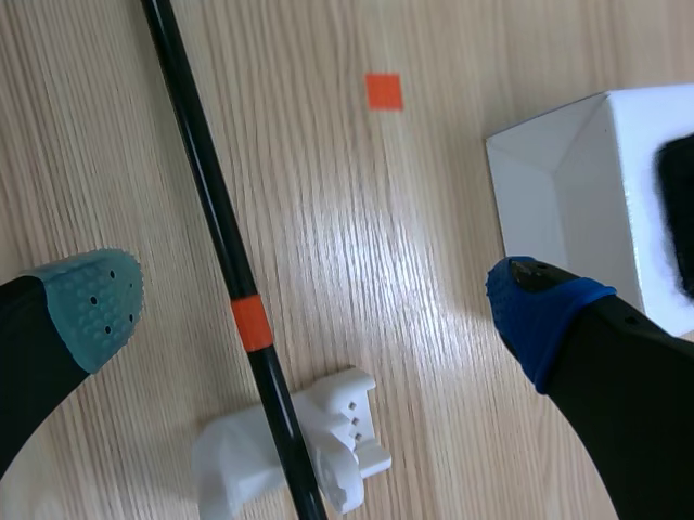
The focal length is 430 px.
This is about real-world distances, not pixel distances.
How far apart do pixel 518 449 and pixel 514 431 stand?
1.2 centimetres

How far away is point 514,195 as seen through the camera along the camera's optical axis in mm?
231

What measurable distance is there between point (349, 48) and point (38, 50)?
133 mm

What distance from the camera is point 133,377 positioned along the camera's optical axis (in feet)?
0.59

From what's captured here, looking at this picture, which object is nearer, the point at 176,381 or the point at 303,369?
the point at 176,381

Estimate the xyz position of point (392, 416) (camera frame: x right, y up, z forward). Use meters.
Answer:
(0.020, -0.084, 0.224)

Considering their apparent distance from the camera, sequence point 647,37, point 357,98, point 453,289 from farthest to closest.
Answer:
1. point 647,37
2. point 453,289
3. point 357,98

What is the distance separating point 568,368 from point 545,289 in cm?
1.6

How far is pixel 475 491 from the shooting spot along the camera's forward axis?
245 millimetres

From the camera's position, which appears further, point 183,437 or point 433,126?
point 433,126

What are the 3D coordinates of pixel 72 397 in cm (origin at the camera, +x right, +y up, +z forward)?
(-11.5, -5.7, 17.0)

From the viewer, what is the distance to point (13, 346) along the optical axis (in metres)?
0.07

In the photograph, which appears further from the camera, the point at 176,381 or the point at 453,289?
the point at 453,289

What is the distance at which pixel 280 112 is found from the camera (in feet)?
0.65

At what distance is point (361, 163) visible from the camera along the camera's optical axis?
215 mm

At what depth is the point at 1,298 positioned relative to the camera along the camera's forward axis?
0.242 ft

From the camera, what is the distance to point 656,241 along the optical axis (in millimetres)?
179

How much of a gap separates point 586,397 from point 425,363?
0.15 metres

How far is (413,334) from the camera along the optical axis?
0.23m

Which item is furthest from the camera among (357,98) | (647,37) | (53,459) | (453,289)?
(647,37)

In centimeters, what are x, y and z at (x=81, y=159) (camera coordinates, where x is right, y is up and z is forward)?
(-11.0, 4.0, 17.0)

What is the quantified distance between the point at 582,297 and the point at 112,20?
20.1cm

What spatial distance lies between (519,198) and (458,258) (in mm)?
46
